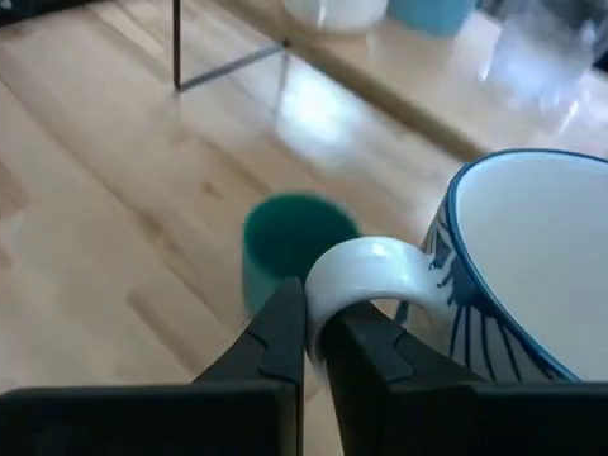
proximity winner the point at 215,153 vs the point at 34,374 ... point at 34,374
measured depth of the point at 395,174 (centimetres) ... 47.2
the point at 86,328 z distance from camera (centimetres) ... 29.7
